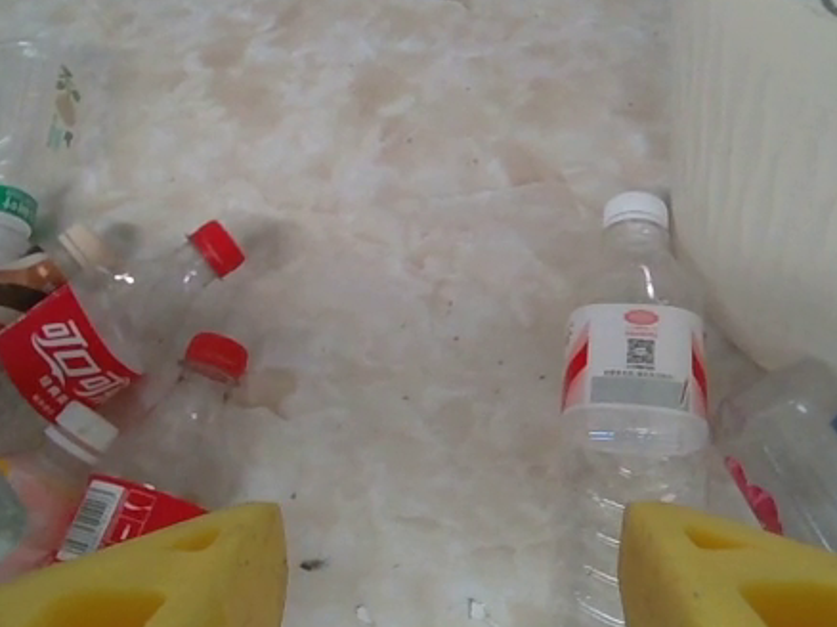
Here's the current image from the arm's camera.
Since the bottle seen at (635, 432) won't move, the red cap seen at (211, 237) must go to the right in the image to meet it.
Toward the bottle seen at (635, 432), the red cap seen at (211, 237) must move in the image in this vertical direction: down.
